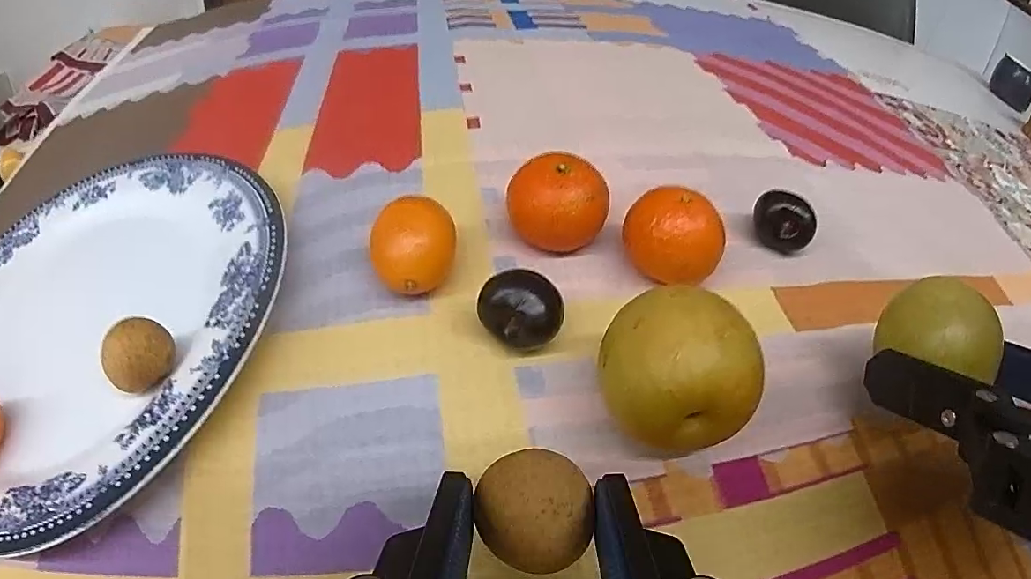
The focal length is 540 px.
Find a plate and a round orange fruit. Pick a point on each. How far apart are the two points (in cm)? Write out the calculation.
Plate: pixel (178, 240), depth ≈ 20.1 cm
Round orange fruit: pixel (414, 232), depth ≈ 17.8 cm
Difference across the image ≈ 11.8 cm
Depth difference = 20.1 - 17.8 = 2.3 cm
Straight-line distance = √(difference across the image² + depth difference²) = √(11.8² + 2.3²) = 12.0 cm
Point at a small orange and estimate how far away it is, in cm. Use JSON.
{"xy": [673, 228], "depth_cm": 18.7}
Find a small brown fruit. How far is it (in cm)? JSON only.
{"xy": [139, 352], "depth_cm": 14.4}
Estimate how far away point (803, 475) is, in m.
0.16
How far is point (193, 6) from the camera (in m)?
1.07
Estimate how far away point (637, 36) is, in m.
0.40
